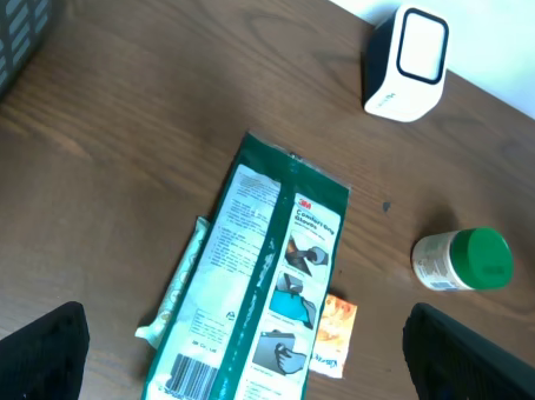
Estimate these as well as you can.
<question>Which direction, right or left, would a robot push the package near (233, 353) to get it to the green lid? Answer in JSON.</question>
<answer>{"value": "right"}</answer>
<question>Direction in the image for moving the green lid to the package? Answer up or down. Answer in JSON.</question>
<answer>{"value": "down"}</answer>
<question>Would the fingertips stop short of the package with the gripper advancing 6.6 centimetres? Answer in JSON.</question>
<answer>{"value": true}</answer>
